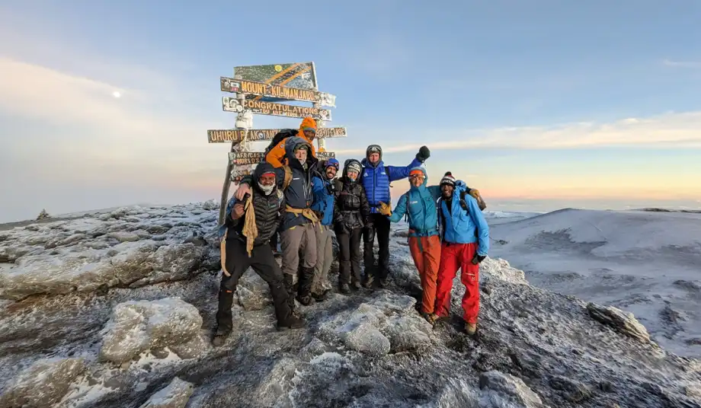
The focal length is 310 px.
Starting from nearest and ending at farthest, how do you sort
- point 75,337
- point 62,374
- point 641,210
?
1. point 62,374
2. point 75,337
3. point 641,210

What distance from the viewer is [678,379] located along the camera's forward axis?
5516 millimetres

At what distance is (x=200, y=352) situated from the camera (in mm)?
4621

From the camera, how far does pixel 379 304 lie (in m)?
5.99

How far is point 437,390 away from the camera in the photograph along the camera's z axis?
13.3 feet

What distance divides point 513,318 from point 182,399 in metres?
6.28

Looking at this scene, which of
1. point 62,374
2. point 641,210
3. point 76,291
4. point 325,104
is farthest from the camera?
point 641,210

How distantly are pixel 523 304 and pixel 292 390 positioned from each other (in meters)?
5.98

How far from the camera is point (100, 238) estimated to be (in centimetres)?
802

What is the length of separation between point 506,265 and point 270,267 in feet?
26.7

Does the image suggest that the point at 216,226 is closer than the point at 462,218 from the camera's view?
No

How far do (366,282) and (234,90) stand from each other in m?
6.12

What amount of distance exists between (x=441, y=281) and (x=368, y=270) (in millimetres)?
1732

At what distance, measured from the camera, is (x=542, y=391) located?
4.43 m

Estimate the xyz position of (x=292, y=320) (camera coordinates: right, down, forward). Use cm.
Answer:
(-100, 200, 534)

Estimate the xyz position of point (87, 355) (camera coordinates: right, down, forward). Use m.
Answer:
(-3.65, 2.11, 4.31)

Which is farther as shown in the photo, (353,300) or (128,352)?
(353,300)

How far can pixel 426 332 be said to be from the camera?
214 inches

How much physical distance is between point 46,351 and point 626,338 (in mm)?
10624

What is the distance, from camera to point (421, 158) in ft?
23.0

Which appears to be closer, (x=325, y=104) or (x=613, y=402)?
(x=613, y=402)

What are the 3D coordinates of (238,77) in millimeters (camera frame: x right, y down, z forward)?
(-3072, -3491, 8547)

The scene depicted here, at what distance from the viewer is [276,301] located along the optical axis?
5.25 m
